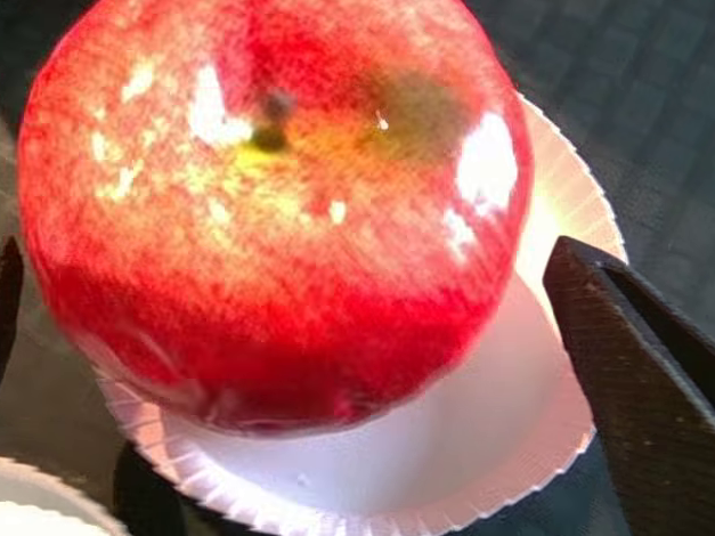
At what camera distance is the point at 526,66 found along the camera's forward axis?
18.4 cm

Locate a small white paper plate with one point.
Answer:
(477, 449)

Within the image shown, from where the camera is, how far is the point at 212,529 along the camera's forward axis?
6.04 inches

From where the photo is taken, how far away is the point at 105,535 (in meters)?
0.148

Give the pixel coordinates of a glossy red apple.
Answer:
(276,176)

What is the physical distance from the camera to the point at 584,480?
163 mm
